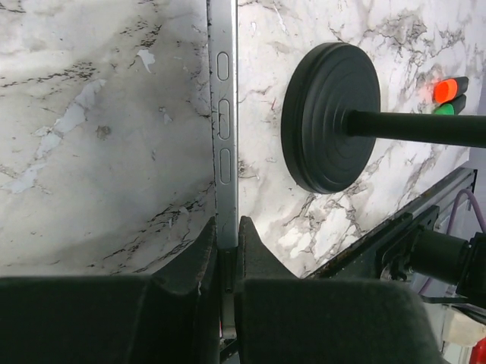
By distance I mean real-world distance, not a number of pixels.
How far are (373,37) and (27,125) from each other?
260 mm

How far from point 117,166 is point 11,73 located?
49 mm

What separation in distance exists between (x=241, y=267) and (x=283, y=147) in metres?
0.13

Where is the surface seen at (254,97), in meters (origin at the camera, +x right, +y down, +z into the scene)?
(0.005, -0.053, 0.177)

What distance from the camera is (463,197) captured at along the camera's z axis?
59.1 cm

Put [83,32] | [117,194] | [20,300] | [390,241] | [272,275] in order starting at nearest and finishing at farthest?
[20,300]
[272,275]
[83,32]
[117,194]
[390,241]

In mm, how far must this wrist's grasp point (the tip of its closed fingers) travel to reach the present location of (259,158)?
57

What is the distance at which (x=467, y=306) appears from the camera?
63.9 centimetres

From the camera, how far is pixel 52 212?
4.66 inches

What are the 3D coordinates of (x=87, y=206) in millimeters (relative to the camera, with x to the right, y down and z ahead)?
(-68, 9, 127)

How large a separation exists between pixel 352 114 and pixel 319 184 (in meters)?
0.06

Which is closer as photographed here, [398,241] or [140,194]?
[140,194]

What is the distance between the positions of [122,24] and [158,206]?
83 millimetres

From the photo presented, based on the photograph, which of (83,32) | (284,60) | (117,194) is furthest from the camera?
(284,60)

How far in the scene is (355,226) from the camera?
30.3 cm

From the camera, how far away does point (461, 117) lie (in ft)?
0.55

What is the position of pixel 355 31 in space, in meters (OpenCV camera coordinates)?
(0.086, -0.121, 0.231)

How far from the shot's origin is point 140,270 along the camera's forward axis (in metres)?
0.15

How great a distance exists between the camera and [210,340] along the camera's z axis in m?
0.08

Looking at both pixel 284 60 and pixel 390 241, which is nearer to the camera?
pixel 284 60

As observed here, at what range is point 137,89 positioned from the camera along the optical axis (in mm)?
131

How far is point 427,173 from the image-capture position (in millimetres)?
423

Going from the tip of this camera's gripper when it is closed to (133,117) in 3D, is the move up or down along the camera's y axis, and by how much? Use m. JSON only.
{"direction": "up", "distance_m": 0.049}

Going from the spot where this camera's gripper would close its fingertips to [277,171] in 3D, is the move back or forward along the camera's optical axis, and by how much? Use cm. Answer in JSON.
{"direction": "forward", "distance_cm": 5.6}

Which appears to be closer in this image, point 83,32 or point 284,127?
point 83,32

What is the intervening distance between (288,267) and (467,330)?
0.71 metres

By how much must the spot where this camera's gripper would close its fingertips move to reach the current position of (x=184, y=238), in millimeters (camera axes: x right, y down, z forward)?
(-27, 11, 15)
